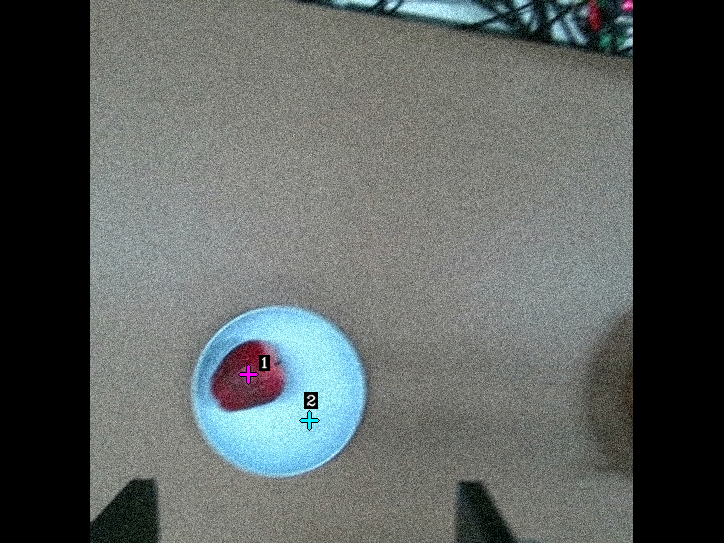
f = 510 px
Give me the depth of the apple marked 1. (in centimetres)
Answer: Approximately 53.4 cm.
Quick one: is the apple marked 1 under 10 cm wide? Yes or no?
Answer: Yes.
